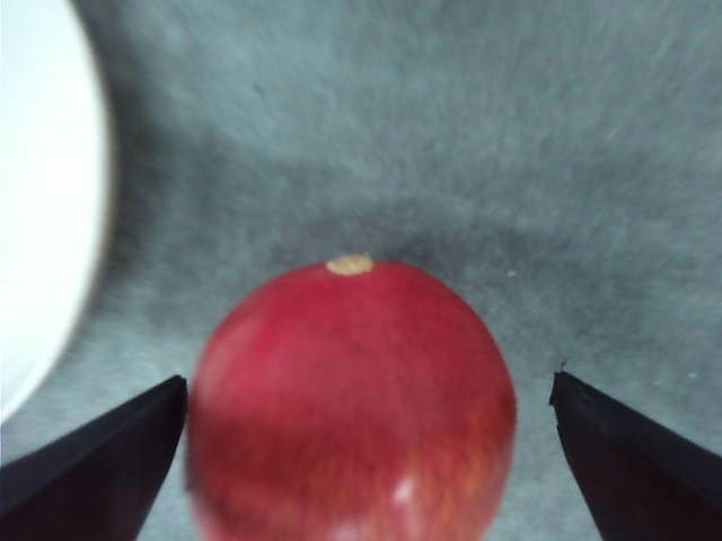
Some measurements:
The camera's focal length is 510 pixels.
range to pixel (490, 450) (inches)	4.0
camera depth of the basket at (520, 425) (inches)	Can't see any basket
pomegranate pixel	(351, 401)
